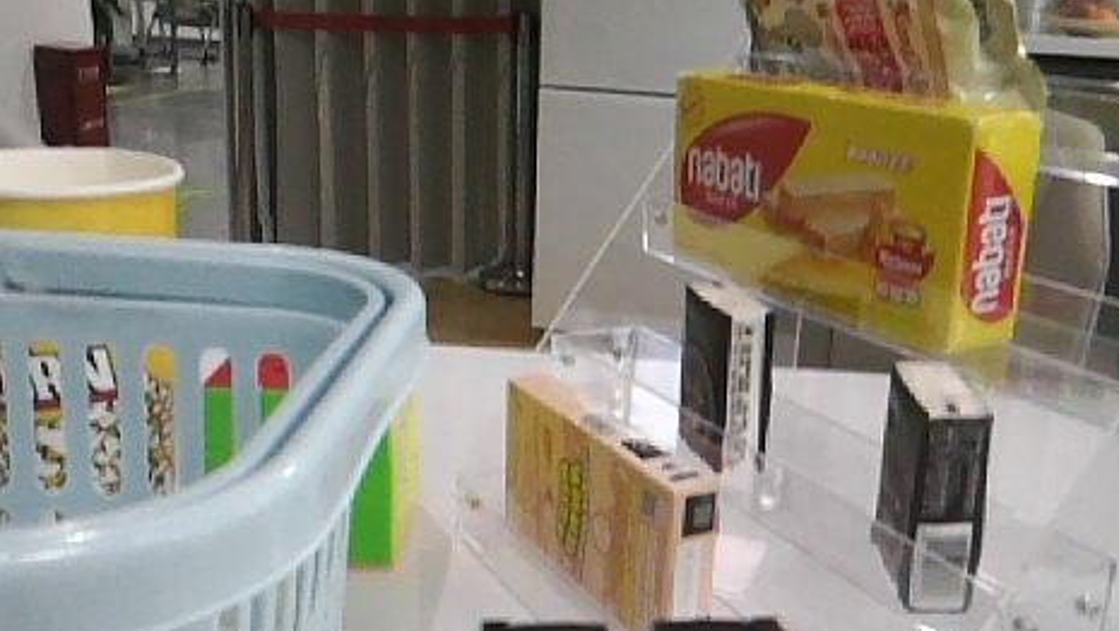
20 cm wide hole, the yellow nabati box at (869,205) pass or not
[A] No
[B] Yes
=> [B]
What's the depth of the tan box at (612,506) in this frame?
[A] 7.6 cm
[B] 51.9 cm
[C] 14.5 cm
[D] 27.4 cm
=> [B]
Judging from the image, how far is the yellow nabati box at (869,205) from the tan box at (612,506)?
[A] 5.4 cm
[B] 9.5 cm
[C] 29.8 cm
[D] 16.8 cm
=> [D]
